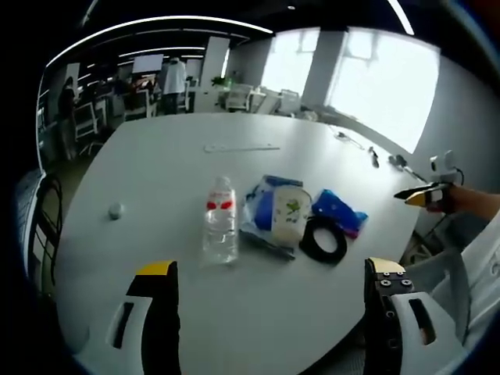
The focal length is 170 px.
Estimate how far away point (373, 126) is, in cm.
193.2
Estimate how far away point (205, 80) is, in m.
4.358
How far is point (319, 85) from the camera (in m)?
2.454
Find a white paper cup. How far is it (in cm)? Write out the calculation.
Position in the image: (292, 201)
Edge pixels: (289, 245), (293, 186)
Apparent size = √((293 - 289)² + (245 - 186)²) = 59 px
Actual size ≈ 10.0 cm
Distance from the camera = focal length × actual size / apparent size = 170 × 10.0 / 59 = 28.8 cm
